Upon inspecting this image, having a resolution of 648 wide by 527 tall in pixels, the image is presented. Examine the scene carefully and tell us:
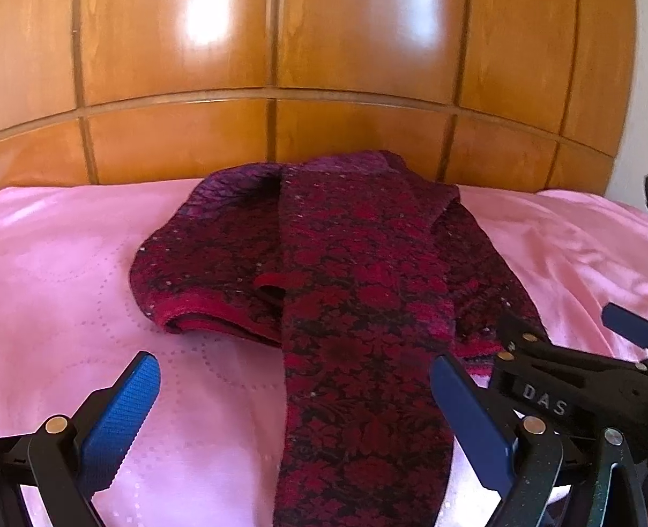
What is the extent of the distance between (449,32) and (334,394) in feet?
2.214

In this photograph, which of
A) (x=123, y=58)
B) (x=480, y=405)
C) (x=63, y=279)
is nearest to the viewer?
(x=480, y=405)

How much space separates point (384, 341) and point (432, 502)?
0.103 m

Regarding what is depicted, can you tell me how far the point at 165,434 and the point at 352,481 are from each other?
119mm

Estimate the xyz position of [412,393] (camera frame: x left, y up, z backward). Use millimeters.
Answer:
(-52, -75, -178)

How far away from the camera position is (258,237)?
327mm

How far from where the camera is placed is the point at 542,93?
613mm

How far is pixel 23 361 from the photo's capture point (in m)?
0.184

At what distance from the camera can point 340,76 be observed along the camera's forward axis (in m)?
0.537

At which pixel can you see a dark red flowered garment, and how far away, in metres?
[349,292], 0.216 metres

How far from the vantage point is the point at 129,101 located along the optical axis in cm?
47.6

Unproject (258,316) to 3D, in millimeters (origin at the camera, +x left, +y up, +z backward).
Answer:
(44, -36, -220)

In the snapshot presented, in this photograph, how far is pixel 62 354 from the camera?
202 mm

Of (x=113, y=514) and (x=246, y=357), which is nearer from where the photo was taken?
(x=113, y=514)

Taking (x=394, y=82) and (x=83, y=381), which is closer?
(x=83, y=381)

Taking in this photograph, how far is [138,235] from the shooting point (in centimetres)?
35.0

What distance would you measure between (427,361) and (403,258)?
9.0 cm

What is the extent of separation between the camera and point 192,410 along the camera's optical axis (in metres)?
0.190

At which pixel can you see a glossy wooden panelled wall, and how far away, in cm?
(269, 40), 47.6 cm

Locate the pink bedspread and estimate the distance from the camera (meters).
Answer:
(27,292), 0.245 meters
